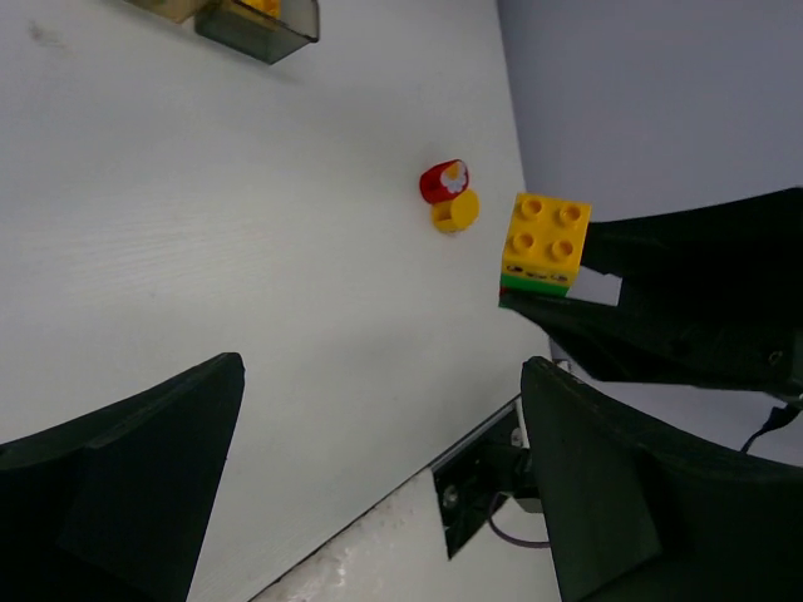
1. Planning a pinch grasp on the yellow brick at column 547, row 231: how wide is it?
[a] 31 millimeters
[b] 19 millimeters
a
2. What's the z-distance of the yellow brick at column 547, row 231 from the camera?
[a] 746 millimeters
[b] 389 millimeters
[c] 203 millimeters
c
